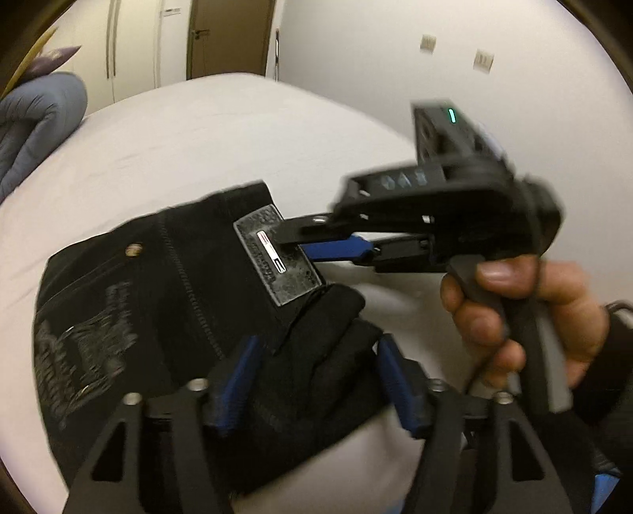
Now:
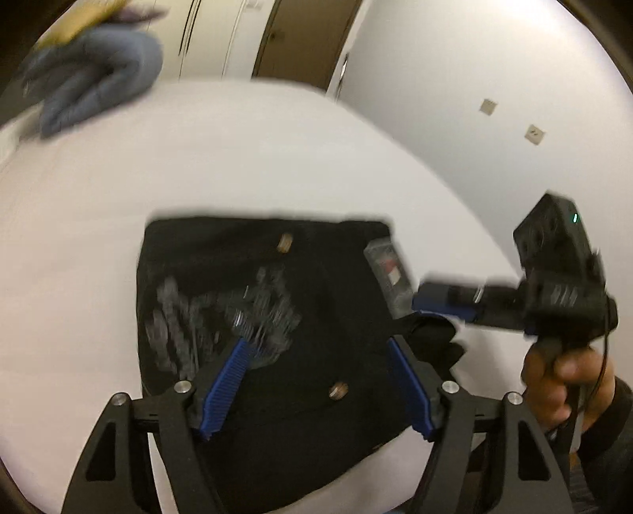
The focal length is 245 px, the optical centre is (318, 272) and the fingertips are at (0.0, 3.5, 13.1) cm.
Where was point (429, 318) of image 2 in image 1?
[327, 290]
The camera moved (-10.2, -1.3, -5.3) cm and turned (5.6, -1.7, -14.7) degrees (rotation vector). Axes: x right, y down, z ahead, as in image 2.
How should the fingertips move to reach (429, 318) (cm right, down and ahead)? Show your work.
Match in image 1: (327, 290)
Lens distortion: too large to triangulate
Depth by eye ≈ 22.9 cm
Right of the camera ≈ 11.4 cm
Down from the camera ≈ 4.7 cm
From the fingertips = (right, down, depth) − fingertips = (11.4, 4.7, 22.9) − (0.0, 3.5, 13.1) = (11.4, 1.2, 9.8) cm
Between the fingers? no
